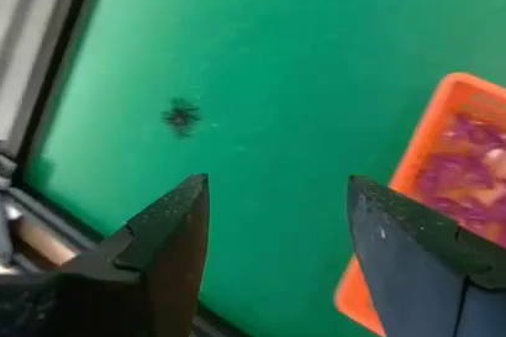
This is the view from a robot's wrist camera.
- How far are the tips of the gripper jaws from the black spider, in mm?
- 240 mm
